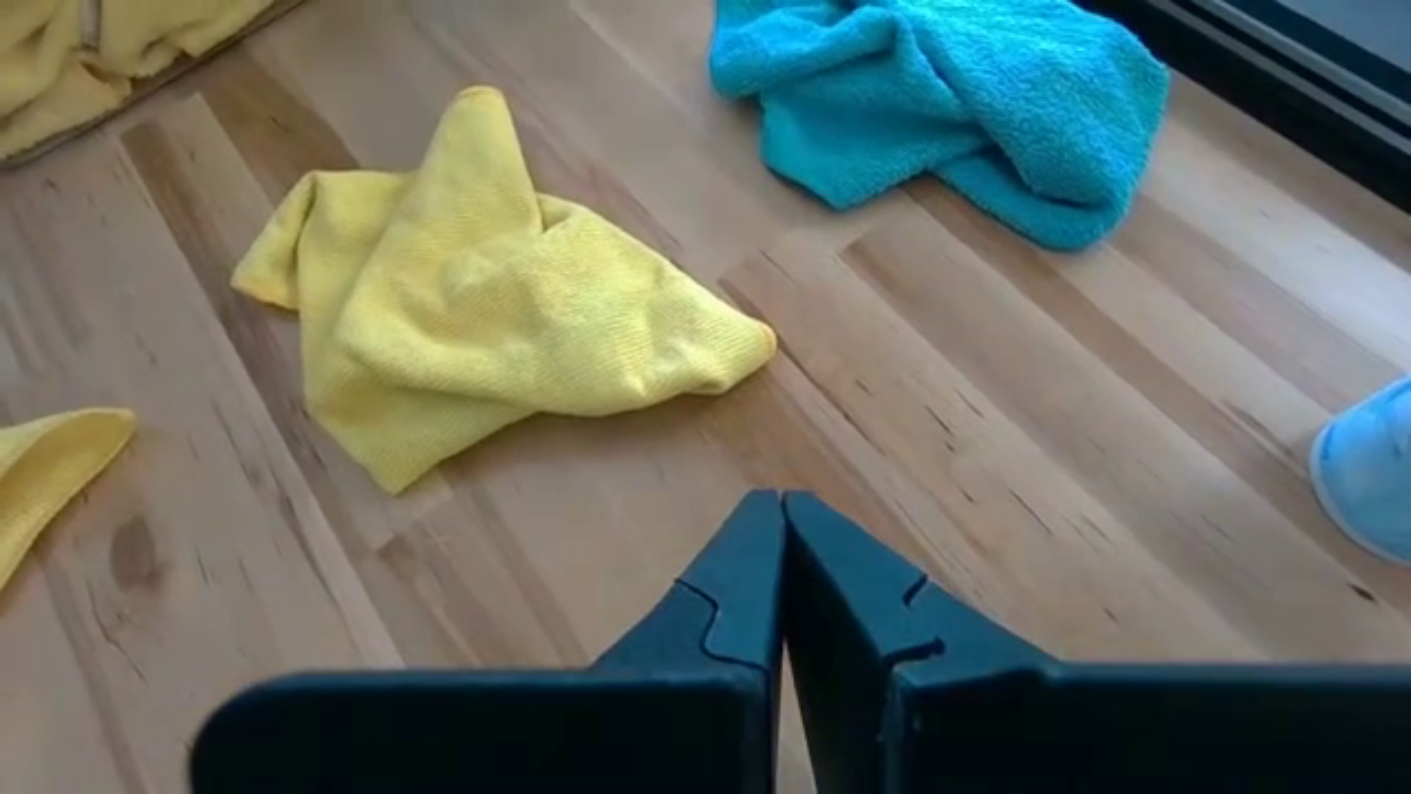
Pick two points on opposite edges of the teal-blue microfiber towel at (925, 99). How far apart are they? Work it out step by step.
Actual size ≈ 19.0 cm
Edge pixels: (711, 60), (1151, 141)
Size in pixels = √((1151 - 711)² + (141 - 60)²) = 447 px
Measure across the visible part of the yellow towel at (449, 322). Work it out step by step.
Actual size ≈ 13.5 cm
Edge pixels: (308, 408), (610, 225)
Size in pixels = √((610 - 308)² + (408 - 225)²) = 353 px
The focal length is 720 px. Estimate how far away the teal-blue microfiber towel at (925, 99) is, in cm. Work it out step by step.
Depth = focal length × actual size / size in pixels = 720 × 19.0 / 447 = 30.6 cm
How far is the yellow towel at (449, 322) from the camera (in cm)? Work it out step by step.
Depth = focal length × actual size / size in pixels = 720 × 13.5 / 353 = 27.5 cm
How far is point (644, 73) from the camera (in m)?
0.35
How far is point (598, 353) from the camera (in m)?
0.26
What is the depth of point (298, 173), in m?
0.34
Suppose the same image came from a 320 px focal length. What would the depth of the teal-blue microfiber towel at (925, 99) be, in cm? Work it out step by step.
Depth = focal length × actual size / size in pixels = 320 × 19.0 / 447 = 13.6 cm
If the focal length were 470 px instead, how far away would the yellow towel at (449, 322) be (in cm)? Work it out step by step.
Depth = focal length × actual size / size in pixels = 470 × 13.5 / 353 = 18.0 cm
